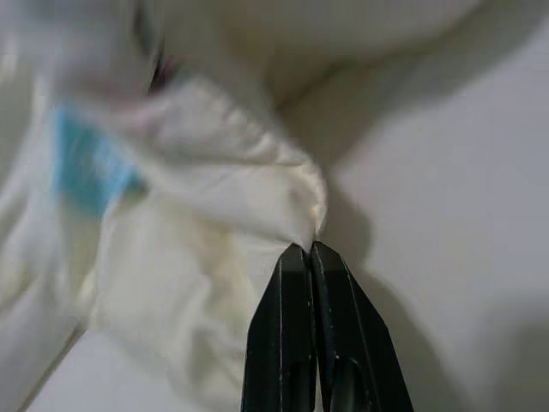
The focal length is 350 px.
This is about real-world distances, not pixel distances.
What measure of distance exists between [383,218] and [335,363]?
0.217 ft

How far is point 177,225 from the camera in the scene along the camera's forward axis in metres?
0.137

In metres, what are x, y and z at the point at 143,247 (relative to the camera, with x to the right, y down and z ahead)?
(-0.055, 0.020, 0.144)

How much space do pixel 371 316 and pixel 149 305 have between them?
0.299ft

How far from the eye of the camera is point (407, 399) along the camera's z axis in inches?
2.44

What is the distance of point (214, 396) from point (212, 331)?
21mm

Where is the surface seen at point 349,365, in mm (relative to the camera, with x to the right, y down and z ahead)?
(14, 32, 68)

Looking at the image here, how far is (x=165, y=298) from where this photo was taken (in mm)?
128

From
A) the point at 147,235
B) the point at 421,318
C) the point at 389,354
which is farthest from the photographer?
the point at 147,235

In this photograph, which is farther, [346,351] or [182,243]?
[182,243]

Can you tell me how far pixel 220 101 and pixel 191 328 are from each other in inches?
2.90

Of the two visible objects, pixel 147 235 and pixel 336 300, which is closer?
pixel 336 300

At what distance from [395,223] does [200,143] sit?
71mm

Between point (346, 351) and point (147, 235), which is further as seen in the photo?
point (147, 235)

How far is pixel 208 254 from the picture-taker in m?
0.127

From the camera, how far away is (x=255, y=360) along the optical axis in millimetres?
68

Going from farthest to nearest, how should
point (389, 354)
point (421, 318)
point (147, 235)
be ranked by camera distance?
point (147, 235)
point (421, 318)
point (389, 354)

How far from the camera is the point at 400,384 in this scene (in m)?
0.063

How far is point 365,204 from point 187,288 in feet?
0.235

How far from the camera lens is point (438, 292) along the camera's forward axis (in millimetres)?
104

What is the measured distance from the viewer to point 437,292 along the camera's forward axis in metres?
0.104

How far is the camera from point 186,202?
4.99 inches

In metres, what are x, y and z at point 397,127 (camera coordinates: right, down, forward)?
(0.047, -0.028, 0.133)
